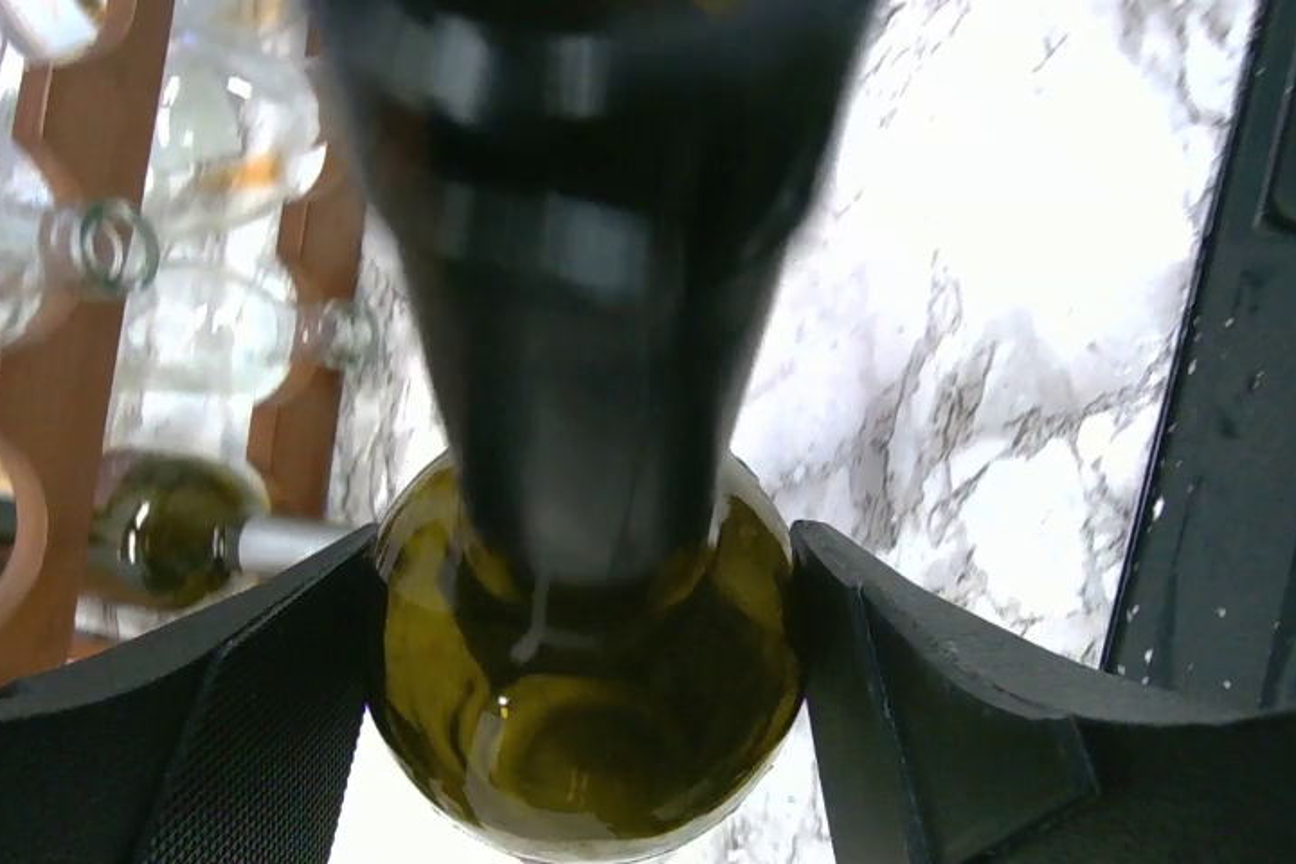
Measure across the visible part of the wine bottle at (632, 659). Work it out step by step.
Actual size ≈ 6.5 cm
Endpoints: (384, 657), (802, 662)
Size in the image = √((802 - 384)² + (662 - 657)²) = 418 px
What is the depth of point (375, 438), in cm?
37.3
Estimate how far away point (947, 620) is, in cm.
9.5
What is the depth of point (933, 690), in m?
0.080
